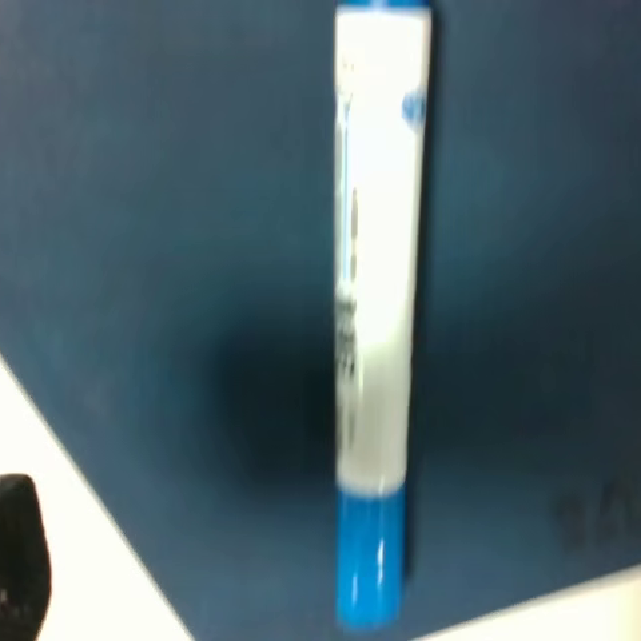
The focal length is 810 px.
The TCP, moving up or down in the tool frame to center on the pen at <379, 36>, needs to go 6.6 cm up.
The left/right displacement of the pen at <379, 36> relative to the tool tip is 0.2 cm to the right.
The pen at <379, 36> lies ahead of the gripper tips, along the gripper axis, by 5.2 cm.
